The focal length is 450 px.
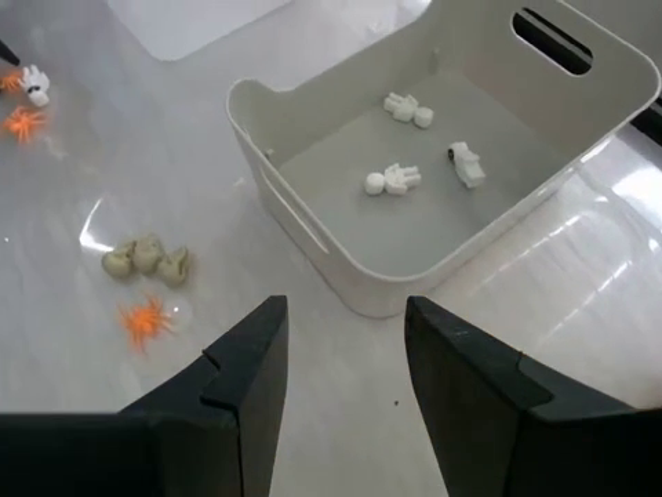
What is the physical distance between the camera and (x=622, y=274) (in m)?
0.268

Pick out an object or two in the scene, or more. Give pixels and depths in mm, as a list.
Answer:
- grey tray [428,166]: 296 mm

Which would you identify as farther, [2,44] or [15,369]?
[2,44]

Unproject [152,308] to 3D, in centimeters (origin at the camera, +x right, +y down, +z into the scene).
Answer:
(-10.3, 3.4, 25.5)

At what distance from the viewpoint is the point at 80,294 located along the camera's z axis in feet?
0.846

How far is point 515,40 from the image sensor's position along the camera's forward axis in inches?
11.10

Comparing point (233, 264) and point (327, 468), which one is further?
point (233, 264)

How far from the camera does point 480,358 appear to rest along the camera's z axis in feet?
0.249

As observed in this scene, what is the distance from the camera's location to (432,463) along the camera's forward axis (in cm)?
22.3

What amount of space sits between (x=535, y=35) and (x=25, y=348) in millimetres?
409

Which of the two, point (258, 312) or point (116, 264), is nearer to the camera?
point (258, 312)

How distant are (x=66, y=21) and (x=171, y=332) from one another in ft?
0.963

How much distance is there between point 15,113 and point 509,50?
1.139 feet

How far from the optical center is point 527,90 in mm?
292

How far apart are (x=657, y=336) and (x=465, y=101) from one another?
0.612 ft

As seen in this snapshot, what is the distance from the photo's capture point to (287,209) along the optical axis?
0.223 m

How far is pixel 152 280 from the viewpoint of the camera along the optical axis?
0.262 meters

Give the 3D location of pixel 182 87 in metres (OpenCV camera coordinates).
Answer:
(-0.111, -0.120, 0.330)
